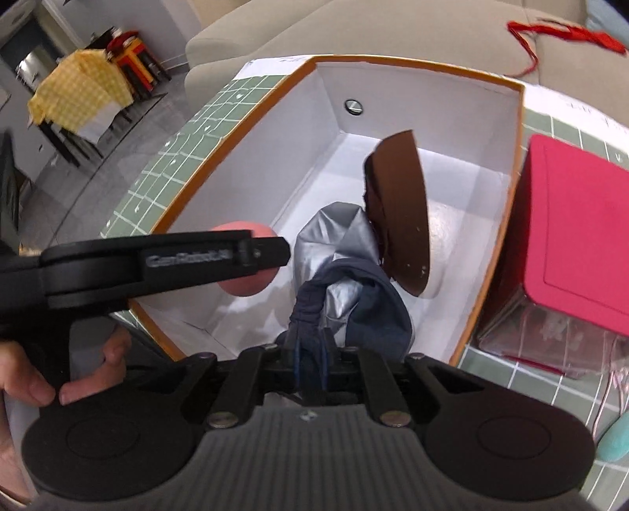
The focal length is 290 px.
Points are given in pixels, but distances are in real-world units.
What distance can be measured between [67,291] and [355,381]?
99mm

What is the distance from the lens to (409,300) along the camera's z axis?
23.0 cm

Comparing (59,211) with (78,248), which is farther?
(59,211)

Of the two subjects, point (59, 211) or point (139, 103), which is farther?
point (139, 103)

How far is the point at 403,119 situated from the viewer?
10.44 inches

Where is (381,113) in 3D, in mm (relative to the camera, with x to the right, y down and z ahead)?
(75, -160, 275)

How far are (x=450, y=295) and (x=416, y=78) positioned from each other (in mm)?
191

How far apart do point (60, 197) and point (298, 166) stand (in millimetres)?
2783

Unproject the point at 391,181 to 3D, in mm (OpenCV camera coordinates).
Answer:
(53, -54, 180)

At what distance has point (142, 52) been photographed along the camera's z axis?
166.1 cm

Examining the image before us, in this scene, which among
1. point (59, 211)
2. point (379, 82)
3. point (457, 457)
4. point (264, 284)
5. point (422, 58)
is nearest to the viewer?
point (457, 457)

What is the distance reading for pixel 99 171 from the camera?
166.5 centimetres

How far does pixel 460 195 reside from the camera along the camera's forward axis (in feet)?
0.823

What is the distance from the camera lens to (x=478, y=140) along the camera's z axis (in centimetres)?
22.9

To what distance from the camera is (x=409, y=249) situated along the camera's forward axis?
19.4 cm

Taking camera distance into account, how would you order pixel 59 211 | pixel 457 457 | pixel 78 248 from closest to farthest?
pixel 457 457
pixel 78 248
pixel 59 211

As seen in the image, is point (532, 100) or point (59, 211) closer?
point (532, 100)

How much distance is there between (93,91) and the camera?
1372 millimetres

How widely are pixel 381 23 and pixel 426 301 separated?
0.653 m

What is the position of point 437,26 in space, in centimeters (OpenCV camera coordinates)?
(27.7, -51.7, 43.4)

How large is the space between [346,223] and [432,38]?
0.497 m

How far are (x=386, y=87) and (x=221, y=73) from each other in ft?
2.151

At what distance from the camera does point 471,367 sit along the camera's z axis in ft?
0.628
